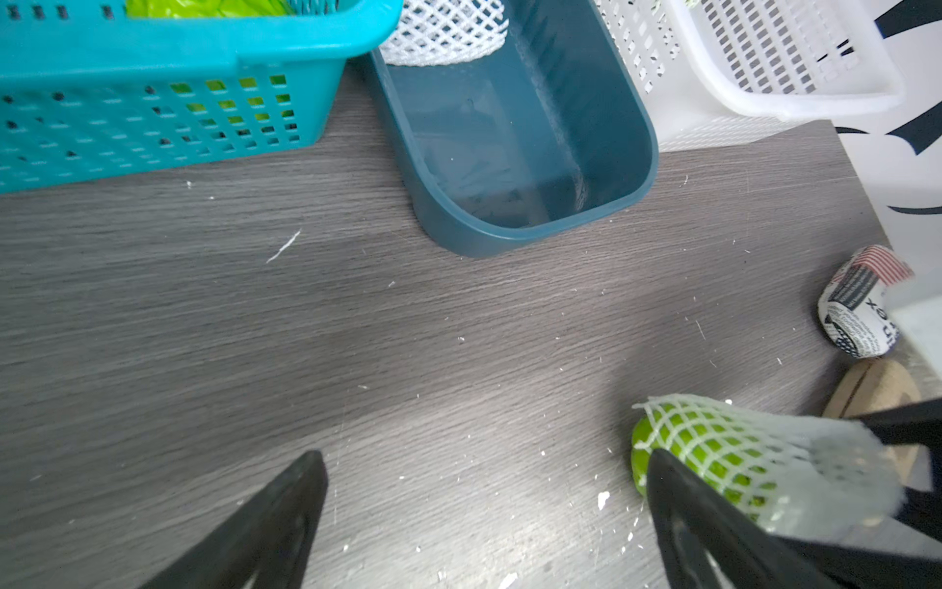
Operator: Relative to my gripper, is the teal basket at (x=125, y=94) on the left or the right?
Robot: left
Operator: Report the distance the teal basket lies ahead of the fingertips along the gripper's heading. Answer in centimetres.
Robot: 6.9 cm
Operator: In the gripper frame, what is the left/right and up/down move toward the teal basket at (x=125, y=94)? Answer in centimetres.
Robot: left 12.4 cm / up 9.1 cm
